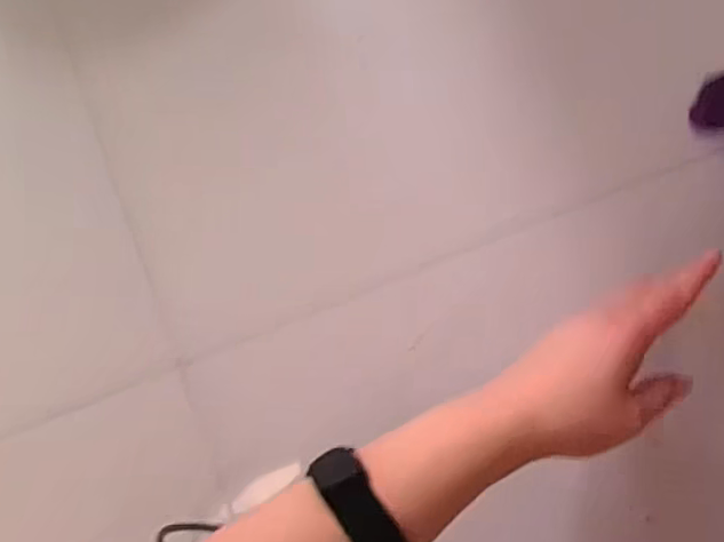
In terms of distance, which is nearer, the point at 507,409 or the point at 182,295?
the point at 507,409

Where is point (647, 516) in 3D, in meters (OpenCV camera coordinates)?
(0.212, 0.180, 0.468)

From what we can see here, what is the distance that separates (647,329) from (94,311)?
39.57 inches

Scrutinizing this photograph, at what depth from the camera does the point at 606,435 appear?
1.064ft

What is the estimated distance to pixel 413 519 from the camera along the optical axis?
0.300m

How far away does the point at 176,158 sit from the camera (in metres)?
0.499

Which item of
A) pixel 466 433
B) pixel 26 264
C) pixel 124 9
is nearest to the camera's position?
pixel 466 433

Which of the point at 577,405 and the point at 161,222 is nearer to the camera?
the point at 577,405

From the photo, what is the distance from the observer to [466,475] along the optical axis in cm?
31.2

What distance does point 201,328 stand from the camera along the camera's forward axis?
19.83 inches

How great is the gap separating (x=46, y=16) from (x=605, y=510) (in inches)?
21.73

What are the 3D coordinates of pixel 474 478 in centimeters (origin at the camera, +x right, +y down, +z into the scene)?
(5.5, 9.9, 31.4)

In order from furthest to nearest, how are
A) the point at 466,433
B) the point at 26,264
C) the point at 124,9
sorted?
the point at 26,264 > the point at 124,9 > the point at 466,433

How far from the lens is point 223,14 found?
496 mm

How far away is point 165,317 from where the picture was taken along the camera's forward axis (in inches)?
19.86

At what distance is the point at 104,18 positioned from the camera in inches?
19.16

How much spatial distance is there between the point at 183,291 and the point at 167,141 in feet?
0.367

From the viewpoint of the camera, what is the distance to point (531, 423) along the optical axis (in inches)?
12.66

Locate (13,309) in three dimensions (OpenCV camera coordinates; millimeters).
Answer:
(-522, 53, 1071)

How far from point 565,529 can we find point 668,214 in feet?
0.839

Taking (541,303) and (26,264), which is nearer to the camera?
(541,303)

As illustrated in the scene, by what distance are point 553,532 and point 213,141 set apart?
15.14 inches

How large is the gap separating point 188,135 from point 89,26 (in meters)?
0.102
